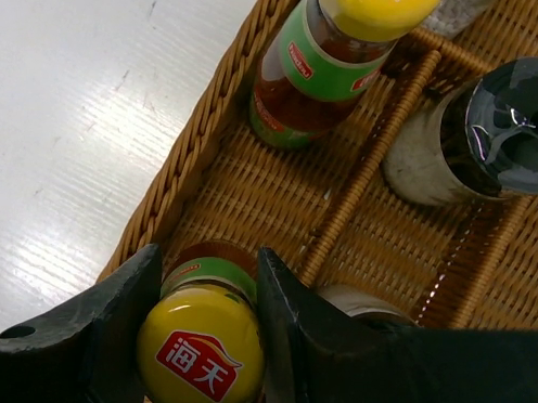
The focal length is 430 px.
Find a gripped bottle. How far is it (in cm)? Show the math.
Position in the image: (199, 363)
Edge pixels: (138, 338), (257, 328)
Apparent size = √((257 − 138)² + (338 − 328)²) = 119 px
Actual size ≈ 3.0 cm
Depth = focal length × actual size / apparent size = 430 × 3.0 / 119 = 10.8 cm
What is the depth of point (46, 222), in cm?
30.3
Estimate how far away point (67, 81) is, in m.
0.307
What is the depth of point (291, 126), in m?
0.211
